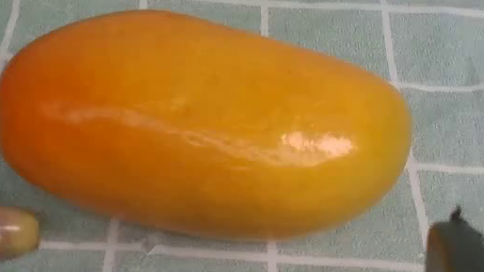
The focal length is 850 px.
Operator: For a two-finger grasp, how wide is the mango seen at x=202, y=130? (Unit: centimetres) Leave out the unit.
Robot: 5.8
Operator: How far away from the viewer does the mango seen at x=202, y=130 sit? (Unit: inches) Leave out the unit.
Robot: 8.4
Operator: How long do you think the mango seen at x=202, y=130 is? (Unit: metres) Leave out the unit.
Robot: 0.111
